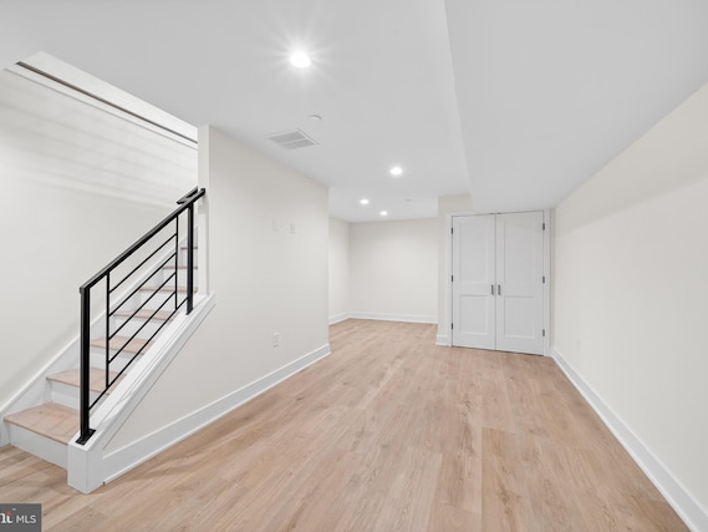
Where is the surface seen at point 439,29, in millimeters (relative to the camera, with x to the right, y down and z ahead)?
(416, -1144, 1455)

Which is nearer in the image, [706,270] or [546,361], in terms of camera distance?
[706,270]

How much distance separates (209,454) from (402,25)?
8.94 ft

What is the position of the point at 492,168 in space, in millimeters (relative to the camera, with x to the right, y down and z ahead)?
(1212, -851, 2636)

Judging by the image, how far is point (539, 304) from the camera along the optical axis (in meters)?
4.30

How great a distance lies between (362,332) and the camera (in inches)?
234

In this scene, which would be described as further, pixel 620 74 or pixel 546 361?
pixel 546 361

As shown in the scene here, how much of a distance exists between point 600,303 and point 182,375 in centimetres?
344

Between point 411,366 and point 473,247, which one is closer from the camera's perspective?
point 411,366

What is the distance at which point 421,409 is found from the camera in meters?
2.66

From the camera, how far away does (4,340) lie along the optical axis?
6.76 feet

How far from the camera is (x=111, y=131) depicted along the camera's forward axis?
8.89 feet

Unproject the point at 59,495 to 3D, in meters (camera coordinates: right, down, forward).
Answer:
(-1.56, 1.21, 1.59)

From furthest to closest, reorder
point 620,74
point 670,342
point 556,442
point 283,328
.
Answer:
1. point 283,328
2. point 556,442
3. point 670,342
4. point 620,74

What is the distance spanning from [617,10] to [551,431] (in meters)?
2.53

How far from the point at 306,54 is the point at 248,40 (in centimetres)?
30

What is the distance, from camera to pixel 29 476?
1.73m

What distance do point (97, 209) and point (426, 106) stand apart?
9.33 ft

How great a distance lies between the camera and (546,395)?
9.61 feet

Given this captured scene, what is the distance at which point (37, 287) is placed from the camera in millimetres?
2229

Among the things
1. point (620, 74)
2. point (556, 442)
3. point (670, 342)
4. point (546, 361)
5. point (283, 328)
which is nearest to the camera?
point (620, 74)

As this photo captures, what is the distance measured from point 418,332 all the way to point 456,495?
442 centimetres

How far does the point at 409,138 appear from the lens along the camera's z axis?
8.86ft
